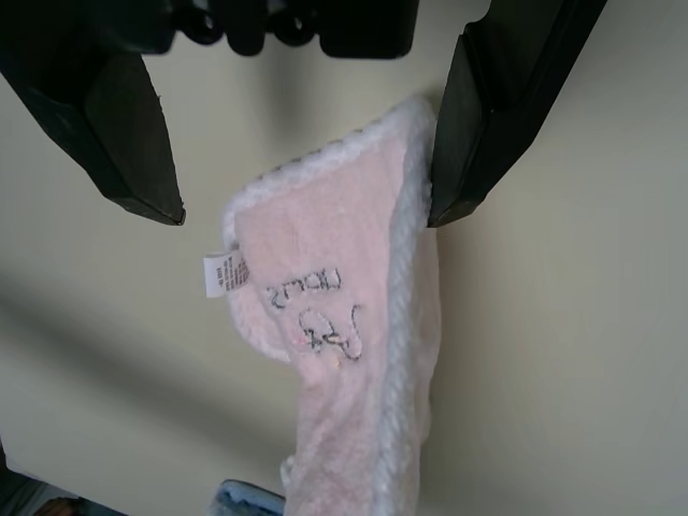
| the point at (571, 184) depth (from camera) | 169 mm. |
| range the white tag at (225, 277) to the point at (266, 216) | 39 mm. |
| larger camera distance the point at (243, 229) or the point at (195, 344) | The point at (195, 344). |
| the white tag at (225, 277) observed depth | 215 mm. |
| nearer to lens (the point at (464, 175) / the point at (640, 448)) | The point at (464, 175). |
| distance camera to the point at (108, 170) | 88 mm. |
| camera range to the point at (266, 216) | 203 mm. |
